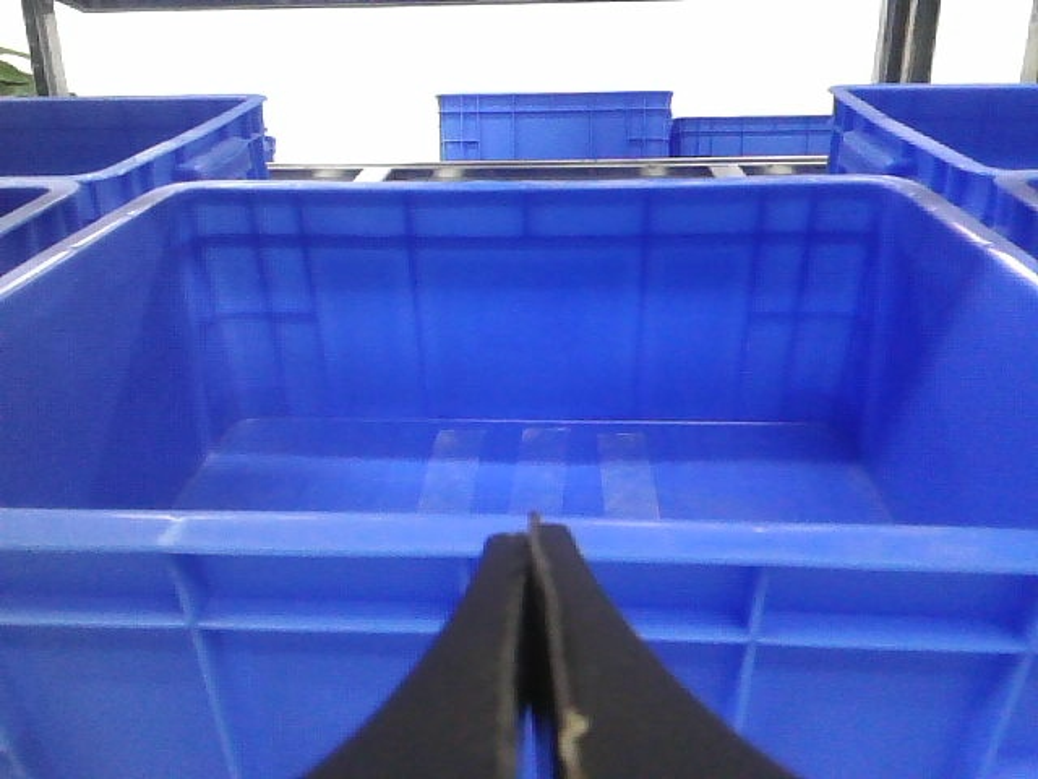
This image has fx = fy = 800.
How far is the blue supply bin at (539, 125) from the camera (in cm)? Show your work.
Physical size ≈ 41.4 cm
Edge pixels: (440, 127), (671, 124)
Size in the image = √((671 - 440)² + (127 - 124)²) = 231 px
Depth = focal length × physical size / size in the image = 800 × 41.4 / 231 = 143.4 cm
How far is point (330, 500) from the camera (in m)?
0.46
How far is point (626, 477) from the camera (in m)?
0.48
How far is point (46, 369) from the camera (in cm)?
34.8
